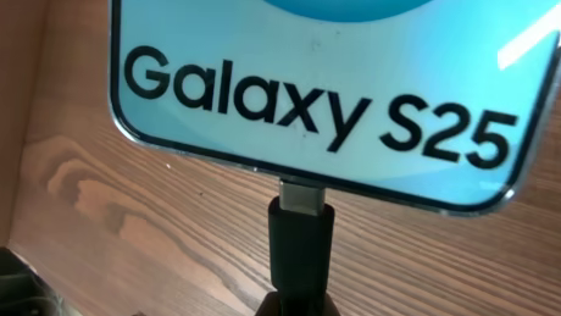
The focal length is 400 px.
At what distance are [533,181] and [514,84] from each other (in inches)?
10.23

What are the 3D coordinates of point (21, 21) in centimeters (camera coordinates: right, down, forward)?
(-47.0, -24.8, 73.9)

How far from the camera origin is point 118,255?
0.566 m

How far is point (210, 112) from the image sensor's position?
64 millimetres

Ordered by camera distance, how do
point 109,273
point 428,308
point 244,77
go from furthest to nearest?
point 109,273 → point 428,308 → point 244,77

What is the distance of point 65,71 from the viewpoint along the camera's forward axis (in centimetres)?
70.2

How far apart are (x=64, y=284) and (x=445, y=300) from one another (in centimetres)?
61.5

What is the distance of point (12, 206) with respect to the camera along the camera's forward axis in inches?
31.77

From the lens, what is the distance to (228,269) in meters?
0.431

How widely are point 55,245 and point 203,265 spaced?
37.5 cm

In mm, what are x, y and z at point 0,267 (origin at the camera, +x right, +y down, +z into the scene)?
(-1918, 755, 2770)

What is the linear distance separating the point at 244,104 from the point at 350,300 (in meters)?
0.315

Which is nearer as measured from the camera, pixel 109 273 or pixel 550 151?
pixel 550 151

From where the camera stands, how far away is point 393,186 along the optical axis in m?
0.060

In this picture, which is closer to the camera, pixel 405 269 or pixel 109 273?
pixel 405 269

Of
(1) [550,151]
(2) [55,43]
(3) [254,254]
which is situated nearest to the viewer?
(1) [550,151]

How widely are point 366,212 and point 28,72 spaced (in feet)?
2.393

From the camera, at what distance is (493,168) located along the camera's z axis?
5.5 centimetres

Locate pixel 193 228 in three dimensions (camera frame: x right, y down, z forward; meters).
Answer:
(-0.102, 0.084, 0.471)

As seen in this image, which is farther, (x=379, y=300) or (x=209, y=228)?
(x=209, y=228)

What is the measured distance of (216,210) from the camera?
447 millimetres

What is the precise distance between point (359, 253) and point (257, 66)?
0.992 ft

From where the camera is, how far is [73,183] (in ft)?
2.159
